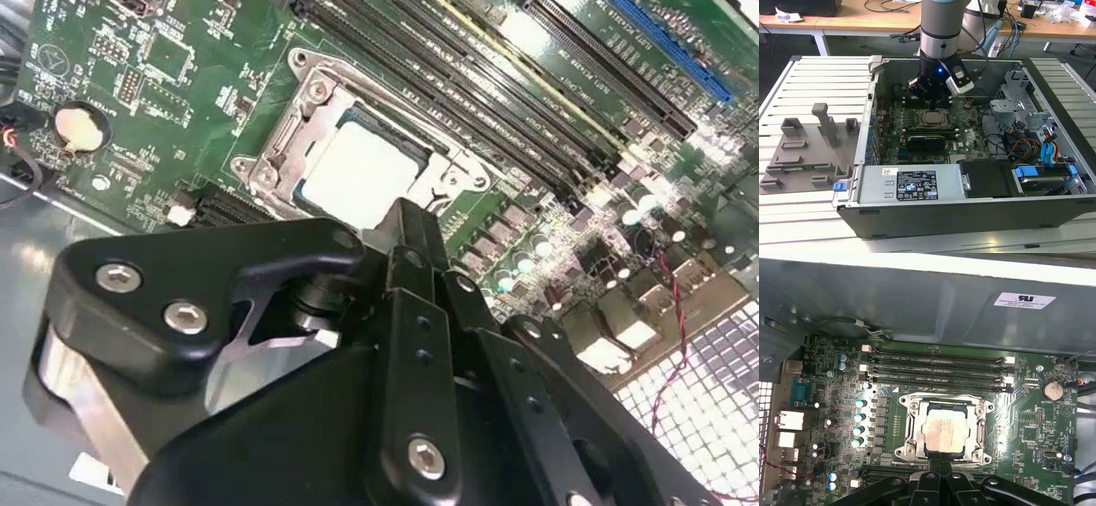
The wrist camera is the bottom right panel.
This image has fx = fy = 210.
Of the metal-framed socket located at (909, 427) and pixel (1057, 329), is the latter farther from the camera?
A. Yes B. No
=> B.
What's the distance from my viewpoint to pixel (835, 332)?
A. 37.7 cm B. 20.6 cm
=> B.
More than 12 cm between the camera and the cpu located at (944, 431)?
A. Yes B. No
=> A.
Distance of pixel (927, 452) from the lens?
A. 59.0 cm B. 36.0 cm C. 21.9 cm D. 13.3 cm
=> C.
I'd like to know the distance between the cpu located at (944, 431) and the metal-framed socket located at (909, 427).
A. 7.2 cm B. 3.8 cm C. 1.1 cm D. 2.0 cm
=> B.
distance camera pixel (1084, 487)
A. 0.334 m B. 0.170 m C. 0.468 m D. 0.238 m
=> D.
